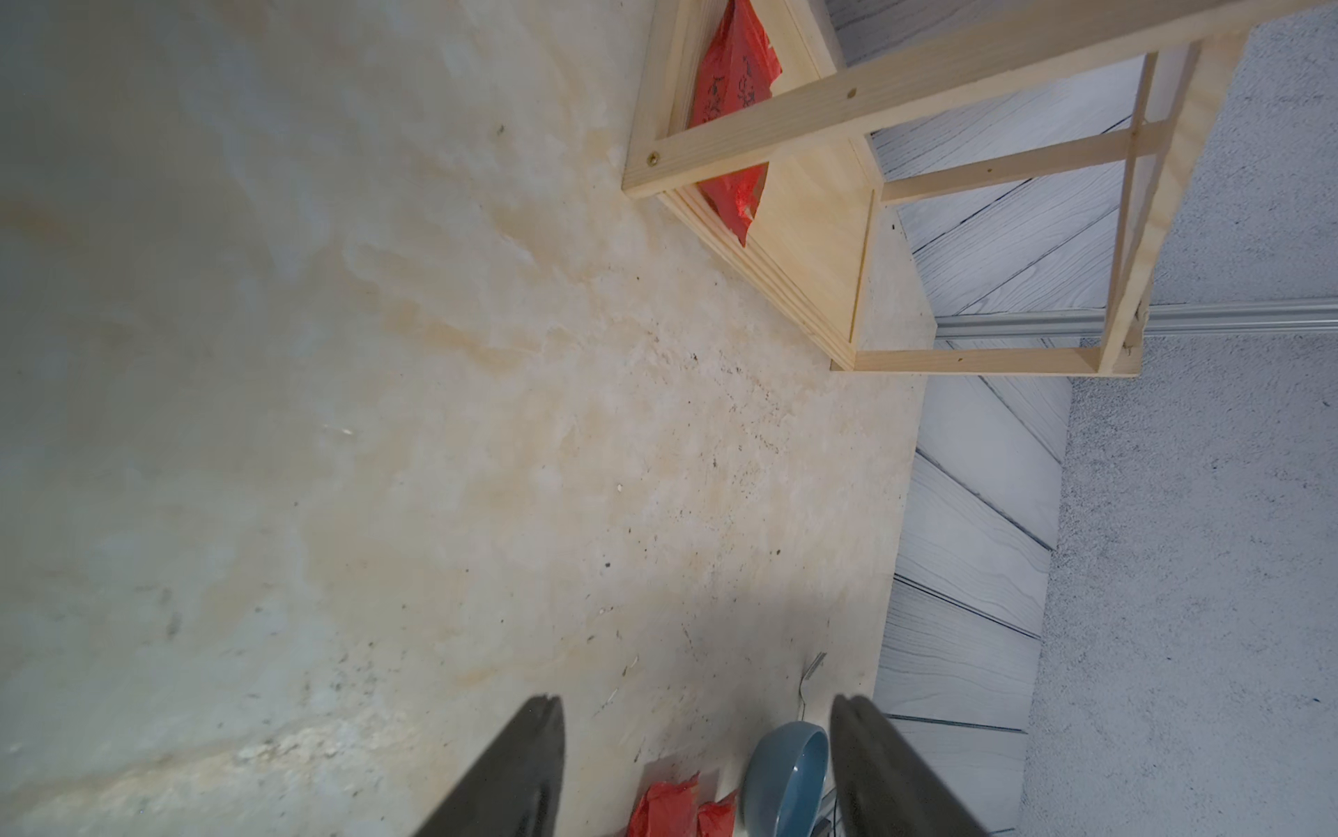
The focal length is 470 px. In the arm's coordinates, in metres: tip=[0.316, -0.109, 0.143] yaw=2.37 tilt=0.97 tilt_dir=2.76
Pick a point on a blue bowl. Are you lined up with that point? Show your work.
Blue bowl: at (787, 765)
Spot straight below the gripper: (400, 556)
Error right in the picture ≈ 0.270 m
Error up in the picture ≈ -0.252 m
Picture right, in the arm's axes = (cos(yaw), sin(yaw)) = (cos(2.37), sin(2.37)) = (-0.717, 0.697)
Picture up, in the arm's axes = (-sin(yaw), cos(yaw)) = (-0.697, -0.717)
Move = error right * picture right + error up * picture up = 0.270 * (-0.717, 0.697) + (-0.252) * (-0.697, -0.717) = (-0.018, 0.369) m
New position = tip + move = (0.316, -0.109) + (-0.018, 0.369) = (0.298, 0.260) m
Distance to move = sqrt((-0.018)^2 + 0.369^2) = 0.369 m
Lined up (within 0.02 m)? 0.369 >= 0.02, so no
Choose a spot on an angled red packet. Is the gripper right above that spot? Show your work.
Angled red packet: at (741, 65)
Spot straight below the gripper: (400, 556)
Error right in the picture ≈ 0.156 m
Error up in the picture ≈ 0.203 m
Picture right, in the arm's axes = (cos(yaw), sin(yaw)) = (cos(2.37), sin(2.37)) = (-0.717, 0.697)
Picture up, in the arm's axes = (-sin(yaw), cos(yaw)) = (-0.697, -0.717)
Move = error right * picture right + error up * picture up = 0.156 * (-0.717, 0.697) + 0.203 * (-0.697, -0.717) = (-0.253, -0.037) m
New position = tip + move = (0.316, -0.109) + (-0.253, -0.037) = (0.063, -0.146) m
Distance to move = sqrt((-0.253)^2 + (-0.037)^2) = 0.256 m
Lined up (within 0.02 m)? 0.256 >= 0.02, so no
